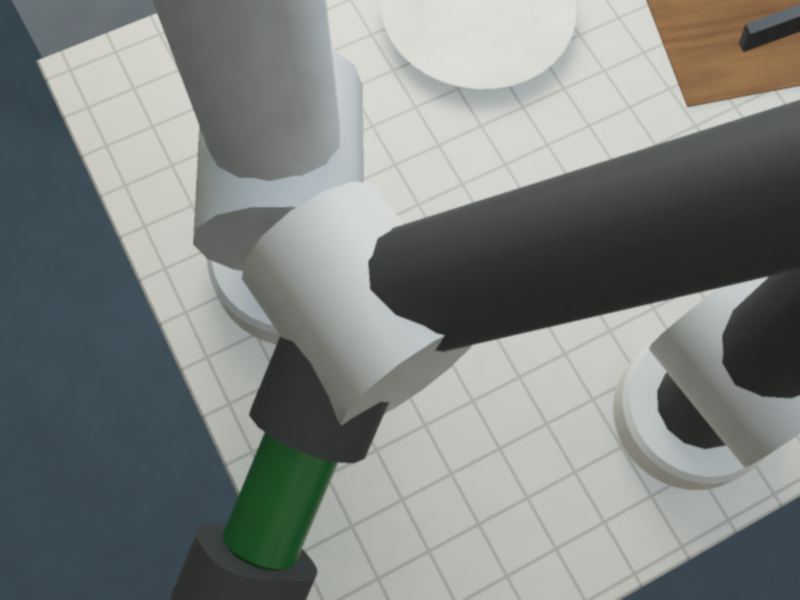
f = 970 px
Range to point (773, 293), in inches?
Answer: 18.9
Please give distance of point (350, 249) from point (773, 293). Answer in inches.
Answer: 8.4
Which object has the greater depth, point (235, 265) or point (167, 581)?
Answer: point (167, 581)
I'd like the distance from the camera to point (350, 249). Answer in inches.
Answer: 17.3
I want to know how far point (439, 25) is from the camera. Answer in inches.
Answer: 31.3
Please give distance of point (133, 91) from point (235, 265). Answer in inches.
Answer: 10.4
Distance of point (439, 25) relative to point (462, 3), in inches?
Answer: 1.2
